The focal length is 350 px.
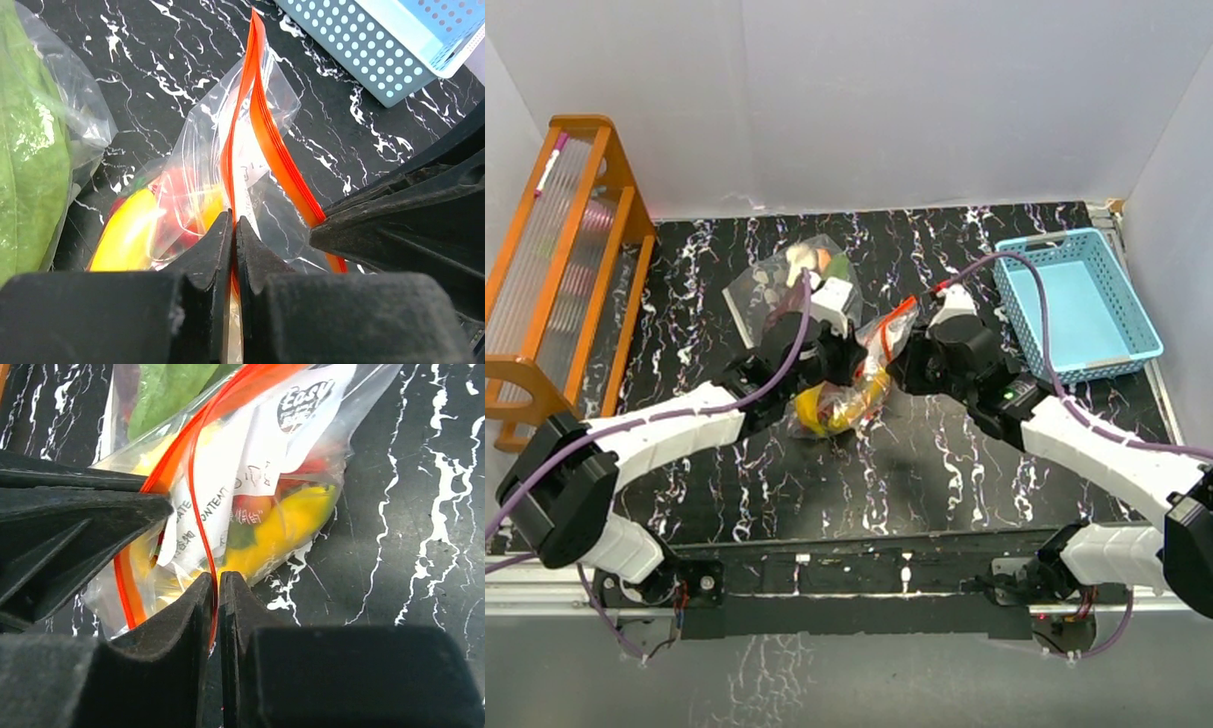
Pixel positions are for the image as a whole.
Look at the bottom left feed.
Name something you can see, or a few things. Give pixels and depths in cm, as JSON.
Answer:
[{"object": "zip", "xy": [199, 515], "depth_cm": 15.7}]

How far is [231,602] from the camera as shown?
0.10 meters

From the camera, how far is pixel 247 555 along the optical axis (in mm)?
196

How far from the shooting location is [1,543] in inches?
4.96

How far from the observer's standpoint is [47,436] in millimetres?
435

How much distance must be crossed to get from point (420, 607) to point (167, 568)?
179mm

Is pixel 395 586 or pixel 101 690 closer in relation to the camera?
pixel 101 690

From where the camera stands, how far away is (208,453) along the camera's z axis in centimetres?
14.6

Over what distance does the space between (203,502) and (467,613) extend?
0.19 metres

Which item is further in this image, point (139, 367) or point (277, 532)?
point (139, 367)

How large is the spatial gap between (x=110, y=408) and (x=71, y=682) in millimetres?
356

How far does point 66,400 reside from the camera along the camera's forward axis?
1.390ft

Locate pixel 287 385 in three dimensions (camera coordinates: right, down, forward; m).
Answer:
(0.018, -0.063, 0.134)

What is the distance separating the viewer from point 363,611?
25.9 centimetres

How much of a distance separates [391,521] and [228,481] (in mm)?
157

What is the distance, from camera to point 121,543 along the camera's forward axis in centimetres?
15.3

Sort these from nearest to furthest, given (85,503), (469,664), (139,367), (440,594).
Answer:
(469,664) < (85,503) < (440,594) < (139,367)

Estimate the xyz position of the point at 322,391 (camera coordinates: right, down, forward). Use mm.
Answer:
(32, -63, 139)
